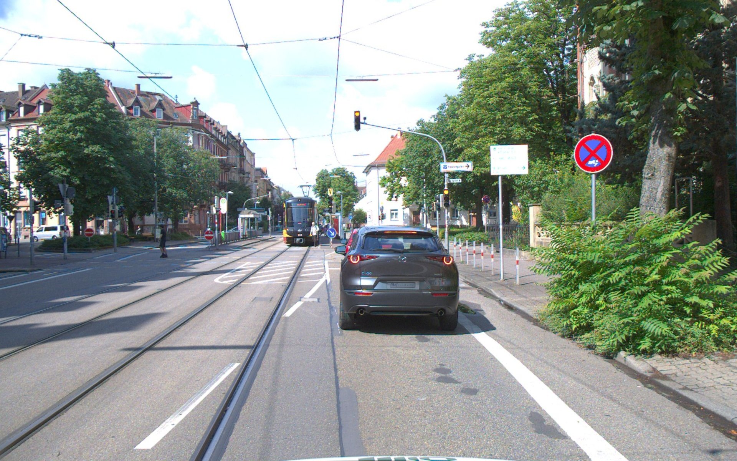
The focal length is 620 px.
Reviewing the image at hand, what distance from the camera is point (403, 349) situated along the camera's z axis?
8.00 m

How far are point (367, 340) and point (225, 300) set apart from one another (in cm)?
534

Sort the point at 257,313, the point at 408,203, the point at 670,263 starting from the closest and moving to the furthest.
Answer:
the point at 670,263 → the point at 257,313 → the point at 408,203

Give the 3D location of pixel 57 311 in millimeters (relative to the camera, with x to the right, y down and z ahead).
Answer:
(-6028, 1539, 11774)

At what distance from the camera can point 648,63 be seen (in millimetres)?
8553

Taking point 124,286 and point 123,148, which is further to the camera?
point 123,148

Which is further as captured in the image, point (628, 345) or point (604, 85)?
point (604, 85)

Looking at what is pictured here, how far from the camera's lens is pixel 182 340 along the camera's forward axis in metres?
8.47

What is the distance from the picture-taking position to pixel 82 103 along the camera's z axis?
46757mm

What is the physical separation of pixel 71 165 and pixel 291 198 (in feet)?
55.3

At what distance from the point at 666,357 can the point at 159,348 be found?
20.4 feet

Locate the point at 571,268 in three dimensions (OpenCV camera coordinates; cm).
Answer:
(308, 62, 972)

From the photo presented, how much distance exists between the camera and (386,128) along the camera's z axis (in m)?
28.6

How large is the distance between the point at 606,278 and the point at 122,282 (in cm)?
1435

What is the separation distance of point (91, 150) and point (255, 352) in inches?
1750

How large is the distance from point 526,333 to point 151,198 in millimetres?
61908

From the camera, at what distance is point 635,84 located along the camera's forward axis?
9.05 meters

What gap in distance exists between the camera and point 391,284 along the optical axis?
350 inches

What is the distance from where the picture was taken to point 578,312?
871 centimetres

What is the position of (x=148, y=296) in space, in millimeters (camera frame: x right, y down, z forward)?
(-5127, 1510, 14072)

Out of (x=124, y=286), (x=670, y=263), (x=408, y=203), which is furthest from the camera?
(x=408, y=203)

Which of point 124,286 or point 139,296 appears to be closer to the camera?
point 139,296

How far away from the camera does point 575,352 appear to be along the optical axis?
25.9 ft
